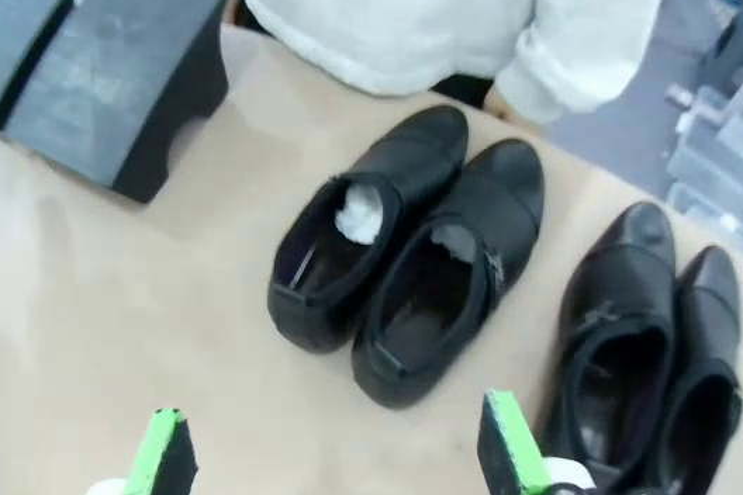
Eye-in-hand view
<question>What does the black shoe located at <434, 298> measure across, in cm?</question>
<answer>Maybe 7.7 centimetres.</answer>
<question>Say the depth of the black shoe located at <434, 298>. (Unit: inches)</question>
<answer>About 15.9 inches from the camera.</answer>
